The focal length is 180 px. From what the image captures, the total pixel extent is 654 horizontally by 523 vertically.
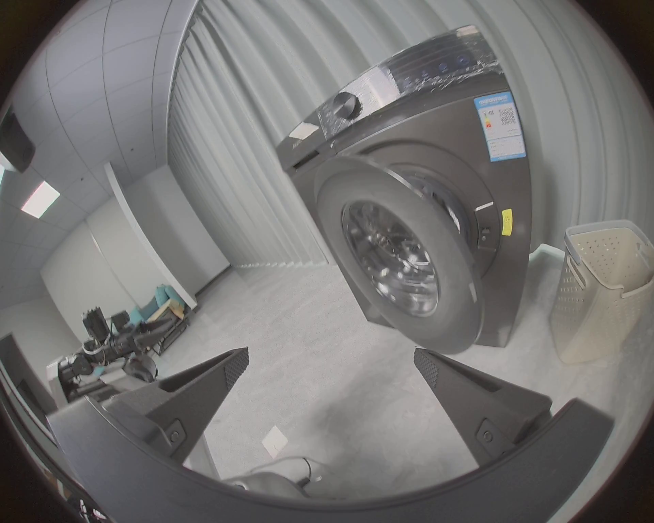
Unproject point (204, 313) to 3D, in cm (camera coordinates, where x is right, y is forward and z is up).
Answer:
(-179.2, 220.1, -75.8)

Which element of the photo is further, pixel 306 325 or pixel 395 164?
pixel 306 325

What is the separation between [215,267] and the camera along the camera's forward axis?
11.784ft

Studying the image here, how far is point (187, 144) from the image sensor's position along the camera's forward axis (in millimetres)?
1745

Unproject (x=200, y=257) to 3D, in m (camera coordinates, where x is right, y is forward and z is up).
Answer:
(-2.769, 3.359, 0.077)

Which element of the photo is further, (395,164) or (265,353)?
(265,353)

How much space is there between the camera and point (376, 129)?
0.29m

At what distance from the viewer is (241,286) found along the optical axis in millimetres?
2341

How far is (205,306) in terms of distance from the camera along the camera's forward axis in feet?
7.94

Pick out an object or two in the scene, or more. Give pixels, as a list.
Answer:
- teal seat (160, 300)

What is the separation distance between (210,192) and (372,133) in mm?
2644

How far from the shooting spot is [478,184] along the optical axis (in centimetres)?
24.1

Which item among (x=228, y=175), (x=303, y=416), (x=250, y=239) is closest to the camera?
(x=303, y=416)

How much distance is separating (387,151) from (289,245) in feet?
5.09

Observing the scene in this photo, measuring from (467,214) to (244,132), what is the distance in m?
1.57

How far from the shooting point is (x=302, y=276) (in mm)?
1642

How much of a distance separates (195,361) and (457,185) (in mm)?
2037

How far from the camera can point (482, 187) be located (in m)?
0.24
